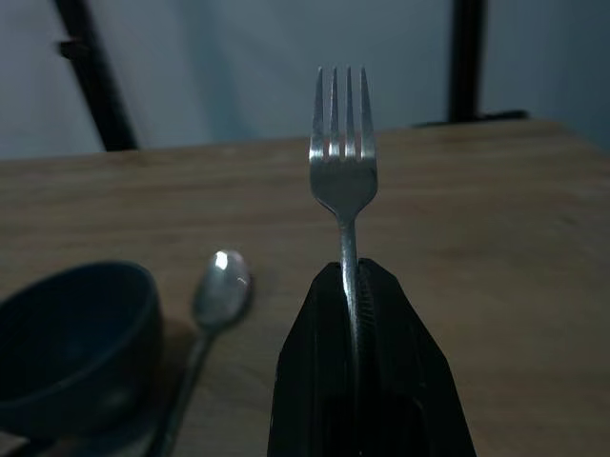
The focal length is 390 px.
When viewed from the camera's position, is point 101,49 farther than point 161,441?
Yes

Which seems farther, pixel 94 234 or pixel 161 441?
pixel 94 234

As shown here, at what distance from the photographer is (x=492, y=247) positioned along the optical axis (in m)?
0.285

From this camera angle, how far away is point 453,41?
2.636 ft

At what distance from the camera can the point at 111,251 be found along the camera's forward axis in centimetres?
36.0

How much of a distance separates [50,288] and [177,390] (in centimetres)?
9.2

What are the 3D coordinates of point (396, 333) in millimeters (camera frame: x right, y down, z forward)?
(17, 21, 72)

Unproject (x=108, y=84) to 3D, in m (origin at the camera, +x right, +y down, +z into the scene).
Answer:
(-0.485, -0.336, 0.939)

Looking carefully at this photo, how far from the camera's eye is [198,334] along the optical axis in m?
0.245

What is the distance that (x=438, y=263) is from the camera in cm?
27.7

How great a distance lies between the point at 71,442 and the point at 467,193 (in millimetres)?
345

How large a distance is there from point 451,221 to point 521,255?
6.5 centimetres

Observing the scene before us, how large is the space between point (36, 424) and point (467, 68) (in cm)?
87.3

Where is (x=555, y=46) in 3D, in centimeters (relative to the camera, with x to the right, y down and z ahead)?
(53.1, -37.6, 82.6)

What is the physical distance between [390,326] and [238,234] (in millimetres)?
291

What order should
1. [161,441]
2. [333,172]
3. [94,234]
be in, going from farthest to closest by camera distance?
[94,234]
[161,441]
[333,172]

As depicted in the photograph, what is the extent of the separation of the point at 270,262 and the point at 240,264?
0.134 ft

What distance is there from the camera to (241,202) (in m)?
0.414

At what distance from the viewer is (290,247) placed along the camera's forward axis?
0.322m

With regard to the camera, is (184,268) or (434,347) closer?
(434,347)

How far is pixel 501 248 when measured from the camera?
0.282 meters

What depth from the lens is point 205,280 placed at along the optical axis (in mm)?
268

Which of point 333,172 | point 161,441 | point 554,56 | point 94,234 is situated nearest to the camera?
point 333,172
